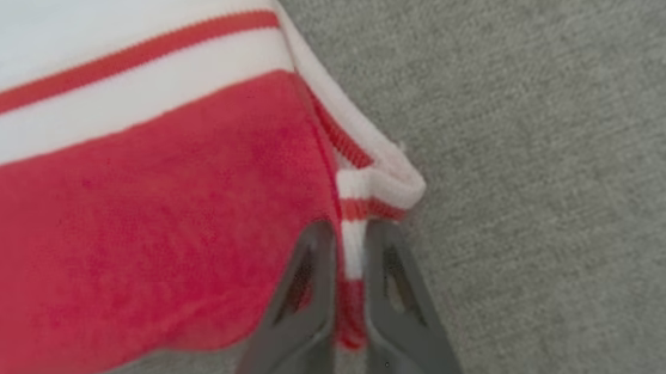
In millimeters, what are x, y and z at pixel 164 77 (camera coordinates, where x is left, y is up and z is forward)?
(29, 19, 105)

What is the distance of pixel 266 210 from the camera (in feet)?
0.330

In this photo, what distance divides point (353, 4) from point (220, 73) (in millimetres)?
27

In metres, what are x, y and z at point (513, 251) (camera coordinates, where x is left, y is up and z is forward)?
(-0.030, -0.011, 0.096)

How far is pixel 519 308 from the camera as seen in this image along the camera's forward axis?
95 mm

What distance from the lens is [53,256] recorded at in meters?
0.109

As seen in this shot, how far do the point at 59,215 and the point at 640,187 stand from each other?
3.94 inches

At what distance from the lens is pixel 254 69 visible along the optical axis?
0.101m

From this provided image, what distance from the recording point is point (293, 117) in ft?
0.326

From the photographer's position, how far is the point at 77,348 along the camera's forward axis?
109mm

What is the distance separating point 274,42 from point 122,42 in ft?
0.093

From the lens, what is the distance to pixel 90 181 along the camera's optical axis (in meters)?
0.107

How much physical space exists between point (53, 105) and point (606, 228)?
0.323 feet

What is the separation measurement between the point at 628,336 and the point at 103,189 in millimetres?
92

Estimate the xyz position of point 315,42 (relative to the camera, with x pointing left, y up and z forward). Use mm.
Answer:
(3, 26, 106)

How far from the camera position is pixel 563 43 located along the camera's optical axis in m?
0.096

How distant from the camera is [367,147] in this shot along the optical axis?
10.0 cm
